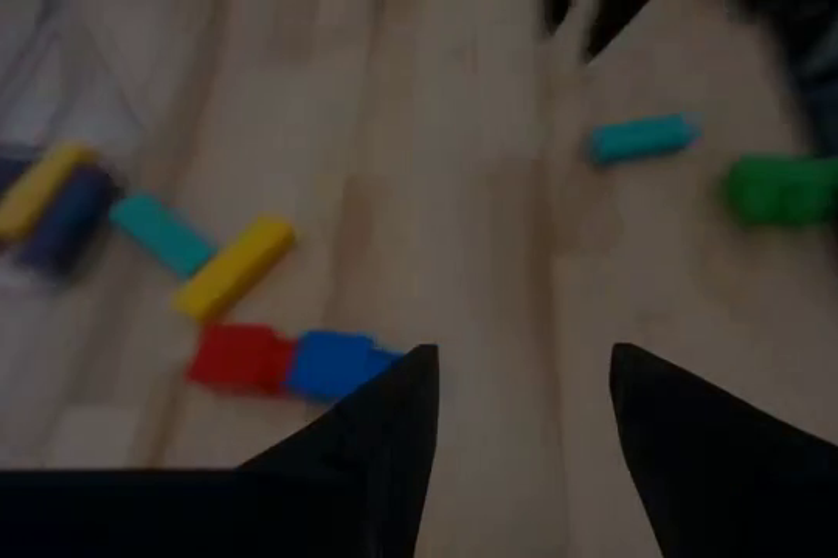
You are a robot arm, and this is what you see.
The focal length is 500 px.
* **lateral correction for the cyan block at (141, 216):** left
